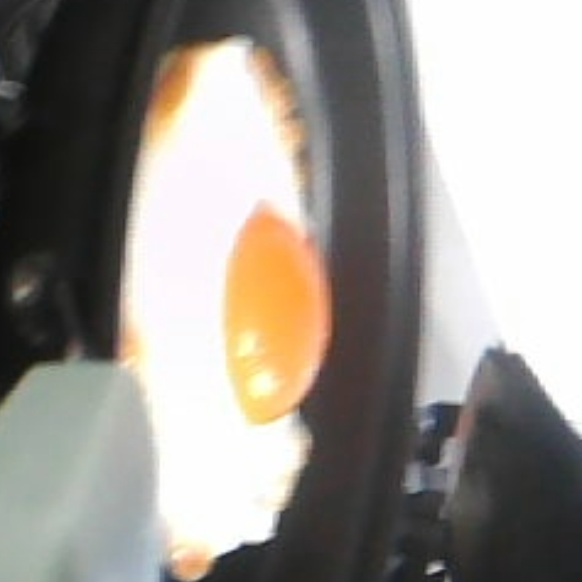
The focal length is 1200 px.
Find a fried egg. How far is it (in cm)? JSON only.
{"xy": [224, 268], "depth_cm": 22.6}
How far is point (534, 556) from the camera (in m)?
0.097
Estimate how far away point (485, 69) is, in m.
0.650
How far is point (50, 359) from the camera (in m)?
0.148
